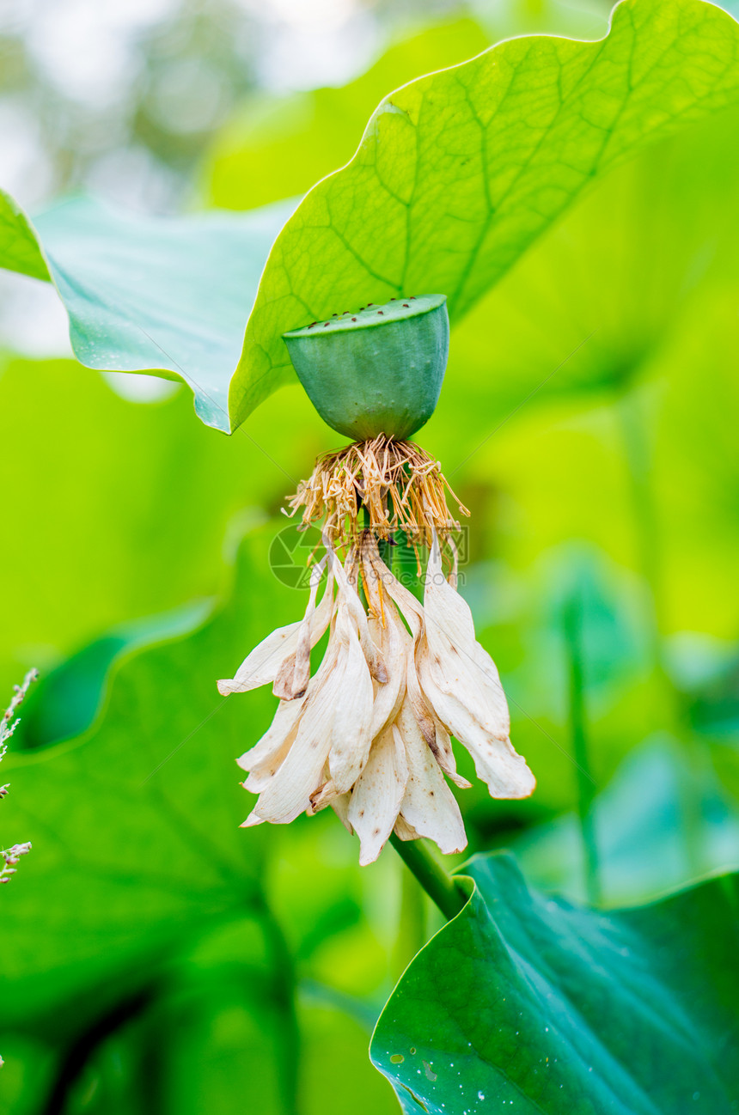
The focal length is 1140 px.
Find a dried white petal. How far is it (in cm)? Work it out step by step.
Position in the image: (467, 688)
Endpoints: (434, 541), (507, 795)
Span in the image = √((507 - 434)² + (795 - 541)²) = 264 px
True span ≈ 10.9 cm
Distance from the camera = focal length × true span / span in the image = 1140 × 10.9 / 264 = 47.1 cm
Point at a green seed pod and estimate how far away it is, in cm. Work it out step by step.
Position in the image: (375, 366)
Endpoints: (306, 390), (448, 338)
Span in the image = √((448 - 306)² + (390 - 338)²) = 151 px
True span ≈ 6.6 cm
Distance from the camera = focal length × true span / span in the image = 1140 × 6.6 / 151 = 49.8 cm
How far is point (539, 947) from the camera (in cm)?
59.2
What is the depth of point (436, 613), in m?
0.480
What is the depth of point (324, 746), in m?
0.459
